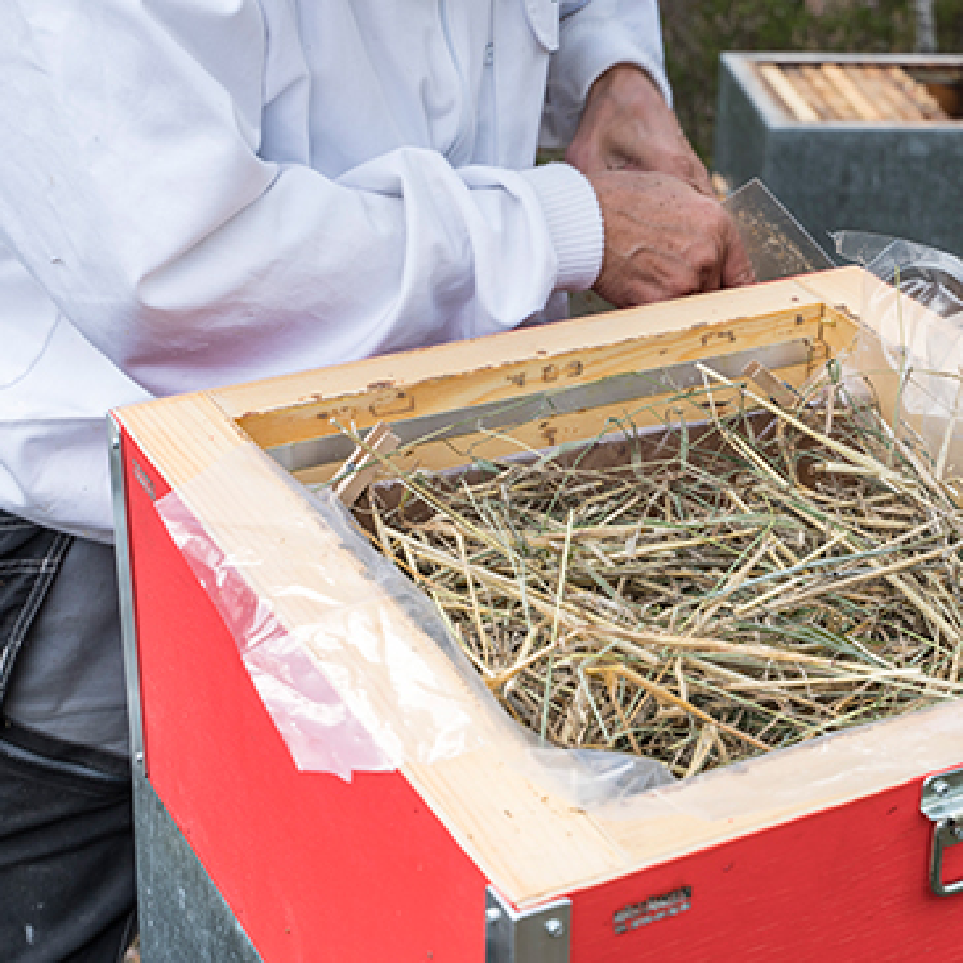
depth check: the grey hive box at pixel 903,151 vs the white jacket cuff at pixel 571,222, which is farther
the grey hive box
How long is the white jacket cuff at pixel 571,222 in actual size?
0.09 meters
